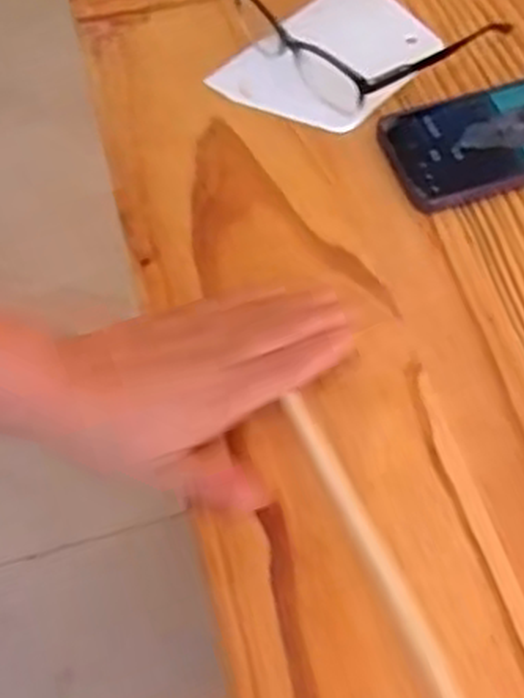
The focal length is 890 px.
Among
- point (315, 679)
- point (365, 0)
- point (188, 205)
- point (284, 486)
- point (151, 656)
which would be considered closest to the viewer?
point (315, 679)

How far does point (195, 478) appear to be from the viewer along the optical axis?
411 millimetres

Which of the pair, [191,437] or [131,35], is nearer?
[191,437]

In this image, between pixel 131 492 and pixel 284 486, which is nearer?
pixel 284 486

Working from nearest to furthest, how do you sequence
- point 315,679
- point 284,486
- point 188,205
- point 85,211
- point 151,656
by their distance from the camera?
point 315,679, point 284,486, point 188,205, point 151,656, point 85,211

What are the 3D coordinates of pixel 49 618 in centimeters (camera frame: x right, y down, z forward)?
(-24.3, 31.1, 107.0)

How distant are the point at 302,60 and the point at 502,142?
13.3 centimetres

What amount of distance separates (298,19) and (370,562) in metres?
0.372

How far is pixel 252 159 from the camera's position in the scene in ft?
1.733

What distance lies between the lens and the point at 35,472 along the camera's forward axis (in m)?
1.107

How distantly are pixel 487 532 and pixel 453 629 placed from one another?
0.158ft

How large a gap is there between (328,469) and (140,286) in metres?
0.158

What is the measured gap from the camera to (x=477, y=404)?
43.6cm

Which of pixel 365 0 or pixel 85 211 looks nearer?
pixel 365 0

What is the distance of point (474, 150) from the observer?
1.681 feet

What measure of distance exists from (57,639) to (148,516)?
0.168m

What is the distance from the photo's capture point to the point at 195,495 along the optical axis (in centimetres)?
41.1

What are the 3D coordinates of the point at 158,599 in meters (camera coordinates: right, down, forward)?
(-0.119, 0.291, 1.065)

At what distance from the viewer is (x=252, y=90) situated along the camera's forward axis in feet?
1.853

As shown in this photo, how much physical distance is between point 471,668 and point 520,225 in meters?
0.243

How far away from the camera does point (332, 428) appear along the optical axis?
0.430 meters

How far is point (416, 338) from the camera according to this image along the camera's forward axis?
455 millimetres

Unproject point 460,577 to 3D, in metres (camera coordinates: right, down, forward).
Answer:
(0.088, 0.101, 0.392)
